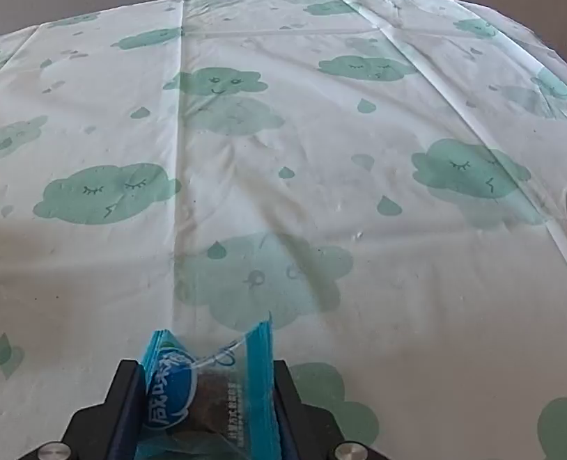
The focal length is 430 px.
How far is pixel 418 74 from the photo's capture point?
286 millimetres

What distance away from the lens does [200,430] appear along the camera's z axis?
9.5 cm

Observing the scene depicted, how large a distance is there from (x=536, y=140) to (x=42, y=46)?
1.426ft

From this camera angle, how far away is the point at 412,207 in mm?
187

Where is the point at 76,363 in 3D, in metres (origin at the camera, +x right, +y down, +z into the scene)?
(-0.069, 0.046, 0.129)

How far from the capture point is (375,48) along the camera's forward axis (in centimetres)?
31.8

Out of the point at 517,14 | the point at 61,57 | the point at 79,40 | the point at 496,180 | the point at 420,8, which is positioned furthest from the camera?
the point at 517,14

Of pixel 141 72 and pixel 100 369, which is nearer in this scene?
pixel 100 369

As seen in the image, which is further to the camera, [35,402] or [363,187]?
[363,187]

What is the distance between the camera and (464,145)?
0.225m

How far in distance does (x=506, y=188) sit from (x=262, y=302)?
0.143 metres

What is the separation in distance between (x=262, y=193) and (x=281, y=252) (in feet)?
0.118

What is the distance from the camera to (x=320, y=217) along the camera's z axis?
0.594ft

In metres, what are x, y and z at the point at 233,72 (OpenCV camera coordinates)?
(-0.031, -0.108, 0.279)

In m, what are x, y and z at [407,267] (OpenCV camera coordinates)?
(0.049, 0.014, 0.163)

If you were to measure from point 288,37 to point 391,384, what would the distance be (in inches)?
11.37

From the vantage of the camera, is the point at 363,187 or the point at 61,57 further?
the point at 61,57

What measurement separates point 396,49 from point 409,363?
10.51 inches

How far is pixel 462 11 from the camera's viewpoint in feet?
1.365

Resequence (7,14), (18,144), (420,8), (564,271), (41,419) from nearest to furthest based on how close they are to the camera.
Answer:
(41,419)
(564,271)
(18,144)
(420,8)
(7,14)

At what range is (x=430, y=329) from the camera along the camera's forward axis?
0.473 ft

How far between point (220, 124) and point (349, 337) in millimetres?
141

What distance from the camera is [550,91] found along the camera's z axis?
0.293m
